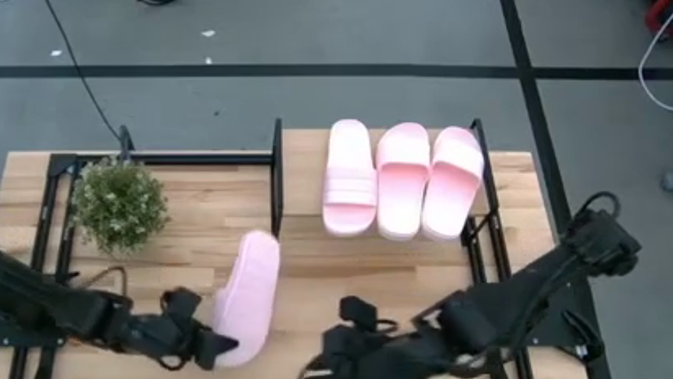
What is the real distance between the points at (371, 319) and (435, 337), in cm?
15.2
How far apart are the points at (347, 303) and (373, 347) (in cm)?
8.4
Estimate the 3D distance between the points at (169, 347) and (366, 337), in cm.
32.2
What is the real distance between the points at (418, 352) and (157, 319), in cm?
36.4
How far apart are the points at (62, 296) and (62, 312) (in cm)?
2.3
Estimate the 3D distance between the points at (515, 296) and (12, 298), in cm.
75.9
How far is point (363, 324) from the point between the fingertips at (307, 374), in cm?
11.2
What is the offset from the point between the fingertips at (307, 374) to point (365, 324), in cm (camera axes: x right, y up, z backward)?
7.5, 7.8, 3.5
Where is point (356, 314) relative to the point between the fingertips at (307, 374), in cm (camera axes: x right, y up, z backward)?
6.3, 9.2, 4.0
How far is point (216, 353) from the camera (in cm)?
77.6
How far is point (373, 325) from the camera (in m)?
0.724
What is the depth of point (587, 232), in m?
0.613
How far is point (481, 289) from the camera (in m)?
0.588
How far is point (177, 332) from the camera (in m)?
0.818
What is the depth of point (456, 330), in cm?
57.9
